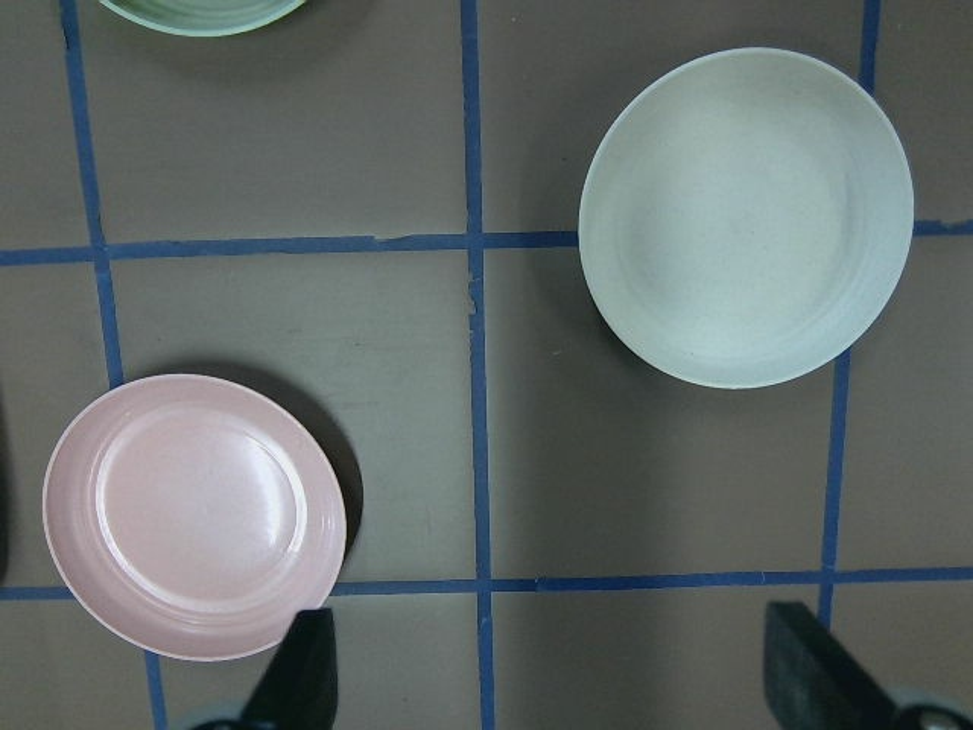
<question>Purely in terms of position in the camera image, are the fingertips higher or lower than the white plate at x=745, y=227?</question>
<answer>In the camera image, the fingertips appear lower than the white plate at x=745, y=227.</answer>
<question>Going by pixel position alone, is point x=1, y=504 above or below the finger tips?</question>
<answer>Point x=1, y=504 appears above the finger tips in the 2D image.</answer>
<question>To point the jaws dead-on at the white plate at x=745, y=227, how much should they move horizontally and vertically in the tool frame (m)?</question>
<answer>Move 0.147 metres right and 0.113 metres up.</answer>
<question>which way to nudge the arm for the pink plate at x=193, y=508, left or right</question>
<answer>Left for the pink plate at x=193, y=508.</answer>
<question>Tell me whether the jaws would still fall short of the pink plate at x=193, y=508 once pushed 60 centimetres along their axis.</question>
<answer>Nope</answer>
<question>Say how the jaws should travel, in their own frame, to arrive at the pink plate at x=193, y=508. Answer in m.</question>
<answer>Shift 0.220 metres left, 0.076 metres down and 0.318 metres forward.</answer>
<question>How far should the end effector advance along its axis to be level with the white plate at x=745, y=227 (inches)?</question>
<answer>11.9 inches along the approach axis.</answer>
